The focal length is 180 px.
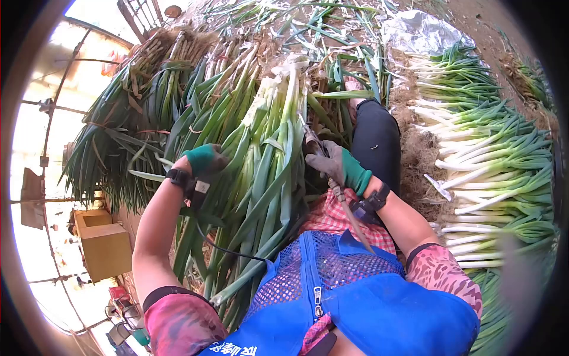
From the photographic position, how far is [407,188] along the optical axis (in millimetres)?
632

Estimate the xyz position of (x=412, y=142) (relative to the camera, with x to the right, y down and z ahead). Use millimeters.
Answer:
(489, -160, 584)

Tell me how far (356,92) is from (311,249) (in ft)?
1.820

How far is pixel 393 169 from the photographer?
0.381 metres

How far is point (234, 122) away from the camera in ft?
2.070

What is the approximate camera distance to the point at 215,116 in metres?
0.581

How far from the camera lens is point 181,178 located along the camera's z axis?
305mm

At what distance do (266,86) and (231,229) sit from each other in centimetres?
46.5

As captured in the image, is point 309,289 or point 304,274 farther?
point 304,274

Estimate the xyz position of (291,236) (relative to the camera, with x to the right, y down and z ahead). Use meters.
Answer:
(0.009, 0.124, 0.407)

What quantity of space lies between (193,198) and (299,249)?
0.234 m

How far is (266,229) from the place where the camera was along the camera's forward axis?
0.387 meters

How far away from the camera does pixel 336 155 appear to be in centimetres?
37.0

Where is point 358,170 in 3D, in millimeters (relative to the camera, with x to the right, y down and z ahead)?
(142, -25, 351)

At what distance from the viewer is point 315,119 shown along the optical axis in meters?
0.613

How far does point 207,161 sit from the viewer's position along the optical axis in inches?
14.24

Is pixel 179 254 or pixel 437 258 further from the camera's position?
pixel 179 254

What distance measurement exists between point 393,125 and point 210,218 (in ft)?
1.616

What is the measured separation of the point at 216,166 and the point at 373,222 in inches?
14.46

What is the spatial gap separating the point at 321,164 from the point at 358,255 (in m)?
0.193
